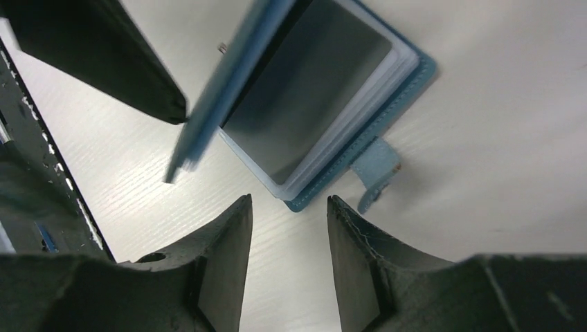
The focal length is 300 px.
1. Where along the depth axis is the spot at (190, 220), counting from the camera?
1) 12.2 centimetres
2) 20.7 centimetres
2
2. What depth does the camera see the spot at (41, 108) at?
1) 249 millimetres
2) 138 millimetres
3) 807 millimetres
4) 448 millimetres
1
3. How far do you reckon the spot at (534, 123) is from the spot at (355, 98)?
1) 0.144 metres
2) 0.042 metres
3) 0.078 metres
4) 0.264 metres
3
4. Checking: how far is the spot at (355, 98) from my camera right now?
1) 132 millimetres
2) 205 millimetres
1
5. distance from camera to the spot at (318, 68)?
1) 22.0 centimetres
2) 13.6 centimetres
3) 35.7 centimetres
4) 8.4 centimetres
2
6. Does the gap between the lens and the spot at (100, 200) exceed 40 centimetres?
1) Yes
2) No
2
